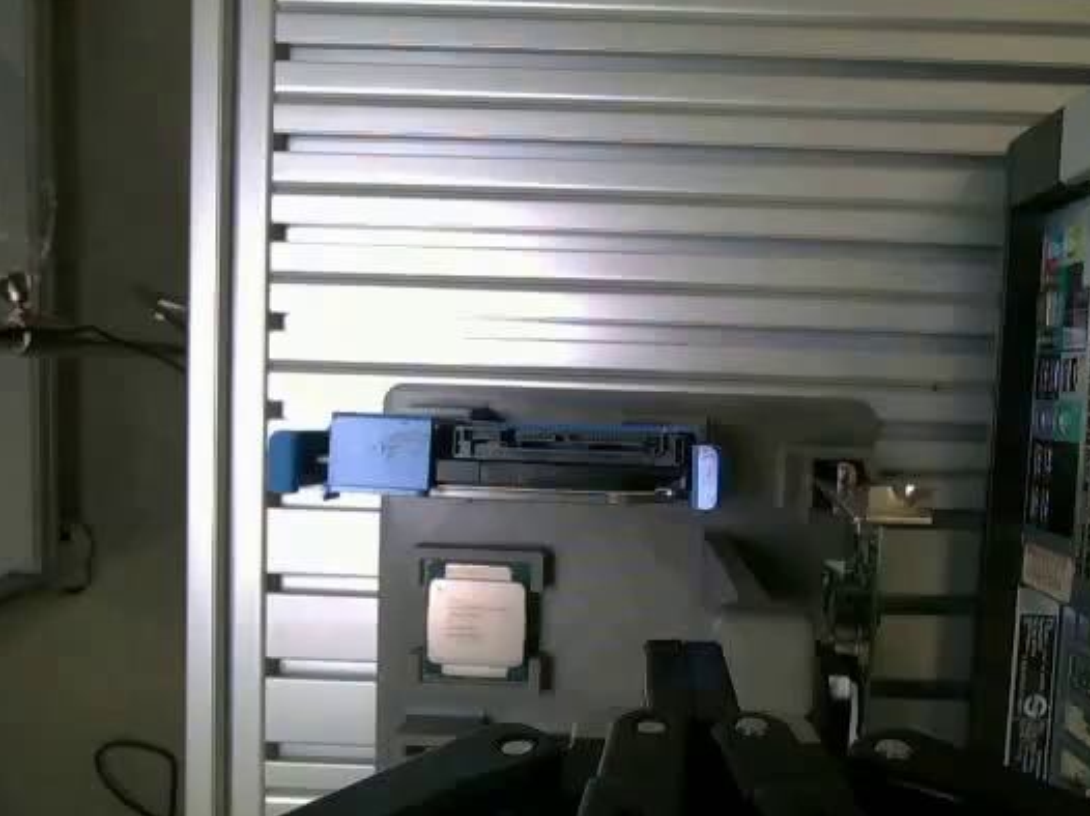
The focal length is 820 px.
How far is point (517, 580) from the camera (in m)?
0.353
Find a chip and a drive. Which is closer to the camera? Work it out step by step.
Chip: pixel (479, 618), depth ≈ 35.2 cm
Drive: pixel (508, 458), depth ≈ 21.3 cm
Depths: 21.3 < 35.2
Answer: drive
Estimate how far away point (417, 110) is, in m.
0.367
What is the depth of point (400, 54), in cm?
36.7
